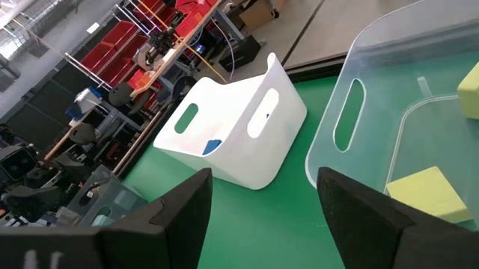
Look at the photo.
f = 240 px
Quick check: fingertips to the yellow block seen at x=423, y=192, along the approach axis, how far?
2.1 centimetres
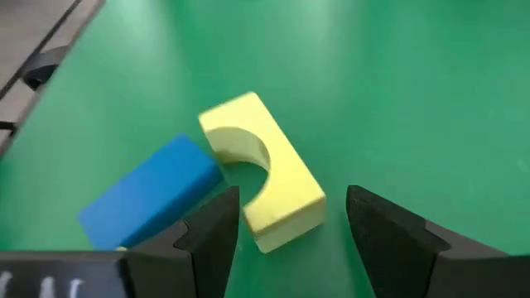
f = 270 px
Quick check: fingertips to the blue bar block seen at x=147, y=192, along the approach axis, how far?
1.2 centimetres
